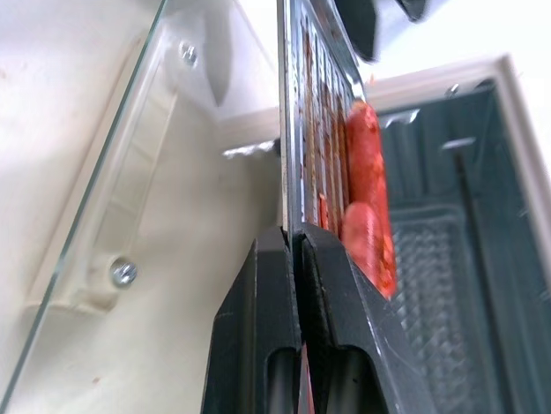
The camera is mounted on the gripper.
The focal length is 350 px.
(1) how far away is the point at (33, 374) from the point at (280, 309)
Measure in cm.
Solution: Looks like 10.6 centimeters.
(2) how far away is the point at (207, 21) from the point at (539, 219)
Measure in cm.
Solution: Looks like 25.8 centimeters.
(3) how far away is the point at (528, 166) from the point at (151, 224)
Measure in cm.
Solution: Looks like 20.8 centimeters.
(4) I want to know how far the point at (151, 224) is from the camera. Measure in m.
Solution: About 0.177 meters.
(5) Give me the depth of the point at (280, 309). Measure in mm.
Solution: It's about 62 millimeters away.
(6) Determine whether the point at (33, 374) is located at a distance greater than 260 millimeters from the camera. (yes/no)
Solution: no
